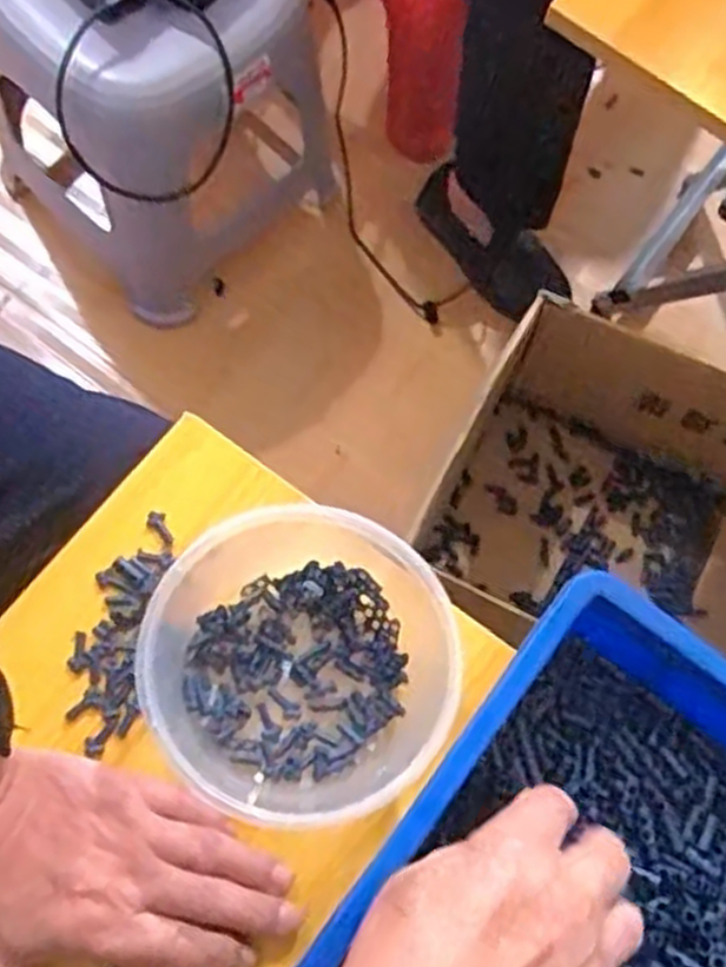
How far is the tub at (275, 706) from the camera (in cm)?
44.1
